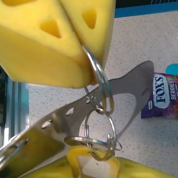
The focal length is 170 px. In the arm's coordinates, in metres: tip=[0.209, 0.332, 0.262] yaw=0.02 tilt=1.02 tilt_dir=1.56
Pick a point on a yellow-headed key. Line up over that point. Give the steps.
Yellow-headed key: at (93, 164)
Going straight down, the gripper lands at: (96, 165)
Gap right in the image ≈ -0.002 m
Gap up in the image ≈ -0.003 m
Image right, in the arm's axes = (cos(yaw), sin(yaw)) = (cos(0.02), sin(0.02)) = (1.000, 0.020)
Image up, in the arm's axes = (-sin(yaw), cos(yaw)) = (-0.020, 1.000)
Move = gap right × image right + gap up × image up = -0.002 × (1.000, 0.020) + (-0.003) × (-0.020, 1.000) = (-0.002, -0.003) m
New position = tip + move = (0.209, 0.332) + (-0.002, -0.003) = (0.207, 0.329) m
Distance to move = √((-0.002)² + (-0.003)²) = 0.004 m
Lined up before the move (within 0.02 m)? 0.004 < 0.02, so yes
